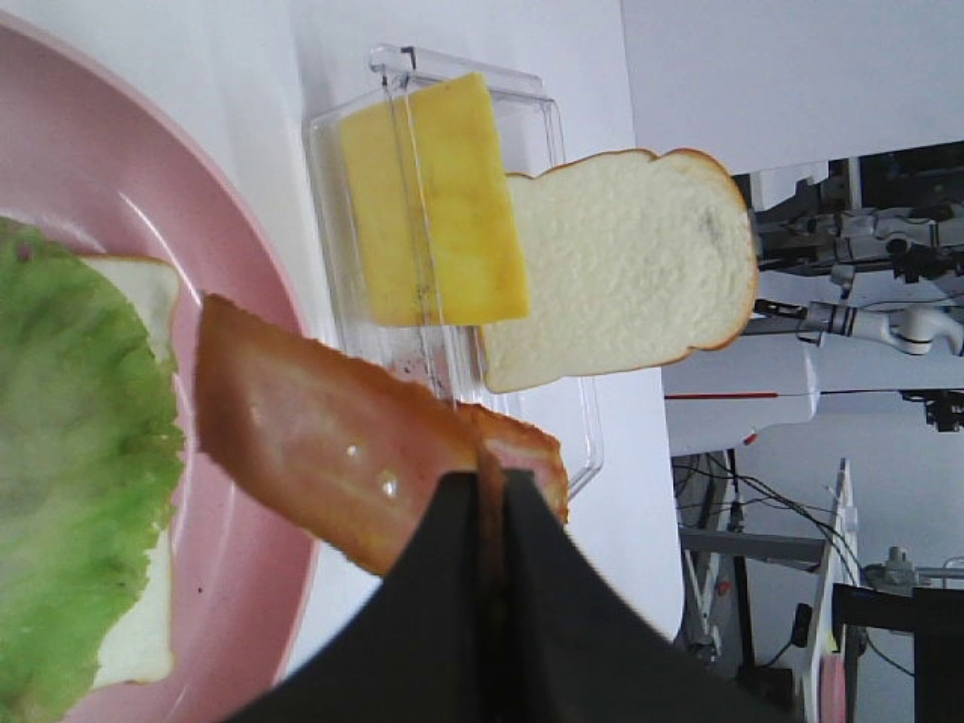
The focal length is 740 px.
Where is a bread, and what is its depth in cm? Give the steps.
Position in the image: (637, 240)
Edge pixels: (592, 157), (629, 369)
Apparent span = sqrt((629 - 592)^2 + (369 - 157)^2) = 215 px
Actual span ≈ 10.1 cm
Depth = focal length * actual span / apparent span = 740 * 10.1 / 215 = 34.8 cm
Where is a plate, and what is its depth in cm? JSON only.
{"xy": [98, 169], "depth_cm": 19.1}
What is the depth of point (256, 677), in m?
0.21
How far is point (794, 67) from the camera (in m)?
0.57
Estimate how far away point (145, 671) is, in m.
0.19
